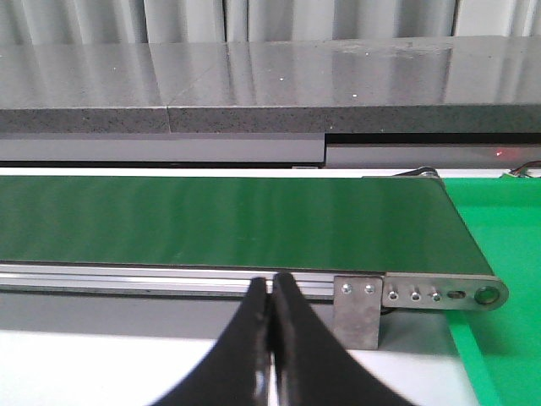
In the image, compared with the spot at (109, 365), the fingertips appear higher.
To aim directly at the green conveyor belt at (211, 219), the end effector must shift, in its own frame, down.
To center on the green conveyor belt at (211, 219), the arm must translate left.
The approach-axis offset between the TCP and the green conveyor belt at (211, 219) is 23.1 cm.
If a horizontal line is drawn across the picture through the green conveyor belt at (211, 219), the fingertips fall below it.
